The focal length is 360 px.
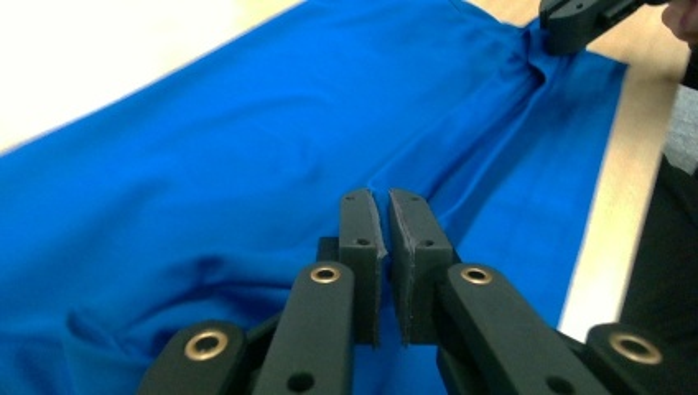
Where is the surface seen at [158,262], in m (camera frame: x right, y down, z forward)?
(-0.059, 0.020, 0.110)

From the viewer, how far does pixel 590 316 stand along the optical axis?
123 mm

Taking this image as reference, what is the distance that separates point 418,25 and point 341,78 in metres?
0.088

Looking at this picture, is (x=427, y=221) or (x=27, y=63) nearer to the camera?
(x=427, y=221)

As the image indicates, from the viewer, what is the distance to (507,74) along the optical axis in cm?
20.6

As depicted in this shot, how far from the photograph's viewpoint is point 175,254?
0.377 feet

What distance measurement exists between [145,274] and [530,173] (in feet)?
0.564

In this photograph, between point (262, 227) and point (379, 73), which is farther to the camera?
point (379, 73)

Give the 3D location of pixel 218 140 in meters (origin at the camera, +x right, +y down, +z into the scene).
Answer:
(-0.063, -0.027, 0.171)

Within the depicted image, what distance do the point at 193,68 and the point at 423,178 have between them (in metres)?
0.142

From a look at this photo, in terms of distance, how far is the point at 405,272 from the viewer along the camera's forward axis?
0.082 meters

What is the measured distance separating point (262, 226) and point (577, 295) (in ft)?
0.388

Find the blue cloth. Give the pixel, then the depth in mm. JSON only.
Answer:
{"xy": [247, 148], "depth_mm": 170}

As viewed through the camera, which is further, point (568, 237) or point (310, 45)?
point (310, 45)

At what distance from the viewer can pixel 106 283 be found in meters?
0.102

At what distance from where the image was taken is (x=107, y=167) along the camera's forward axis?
0.488 ft

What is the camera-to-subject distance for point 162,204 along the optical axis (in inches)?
5.40

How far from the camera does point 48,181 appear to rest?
5.28 inches
